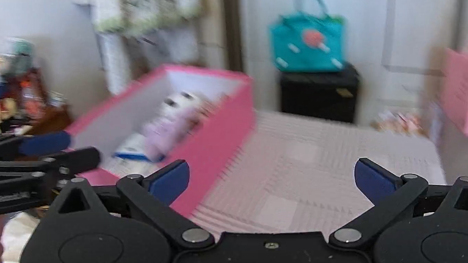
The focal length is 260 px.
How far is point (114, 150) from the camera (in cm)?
39.6
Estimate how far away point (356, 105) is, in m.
1.058
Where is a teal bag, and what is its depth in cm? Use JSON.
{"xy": [306, 42], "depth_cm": 99.0}
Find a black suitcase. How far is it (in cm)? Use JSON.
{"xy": [319, 95], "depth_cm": 105.3}
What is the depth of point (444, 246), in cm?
4.4
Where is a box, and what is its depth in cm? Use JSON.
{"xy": [214, 142], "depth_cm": 35.0}
